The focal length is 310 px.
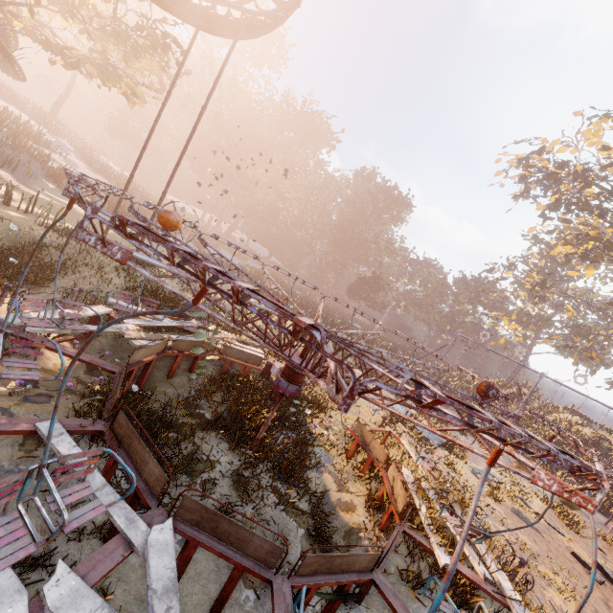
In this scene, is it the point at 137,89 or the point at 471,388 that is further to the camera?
the point at 471,388

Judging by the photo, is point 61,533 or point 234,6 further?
point 234,6

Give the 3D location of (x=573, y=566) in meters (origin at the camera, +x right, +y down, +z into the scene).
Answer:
(9.36, 9.13, 10.76)

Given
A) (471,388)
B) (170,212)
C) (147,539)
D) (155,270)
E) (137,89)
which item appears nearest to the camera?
(147,539)

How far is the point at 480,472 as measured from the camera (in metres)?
15.0

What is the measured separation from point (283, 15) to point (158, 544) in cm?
1940

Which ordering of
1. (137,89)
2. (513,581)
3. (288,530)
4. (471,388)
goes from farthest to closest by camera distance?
(471,388), (137,89), (513,581), (288,530)

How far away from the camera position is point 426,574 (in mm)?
6383

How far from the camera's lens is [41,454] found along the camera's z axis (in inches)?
190

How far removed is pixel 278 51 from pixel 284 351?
7314cm

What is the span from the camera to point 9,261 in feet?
33.5

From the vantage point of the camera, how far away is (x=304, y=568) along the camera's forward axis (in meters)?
4.09

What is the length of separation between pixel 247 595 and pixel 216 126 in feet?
201

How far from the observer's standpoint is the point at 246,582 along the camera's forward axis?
16.5 feet

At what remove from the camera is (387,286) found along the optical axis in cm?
5000

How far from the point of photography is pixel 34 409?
5512 millimetres

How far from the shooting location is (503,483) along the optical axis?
1536 centimetres

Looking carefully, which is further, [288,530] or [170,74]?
[170,74]

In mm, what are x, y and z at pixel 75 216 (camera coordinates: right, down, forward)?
(-14162, -5483, 18766)

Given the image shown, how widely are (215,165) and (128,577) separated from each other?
57.4m

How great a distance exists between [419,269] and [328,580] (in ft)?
227

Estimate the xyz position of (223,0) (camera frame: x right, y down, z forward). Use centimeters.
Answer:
(-305, -1126, 1127)

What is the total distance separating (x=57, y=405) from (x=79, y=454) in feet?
2.02
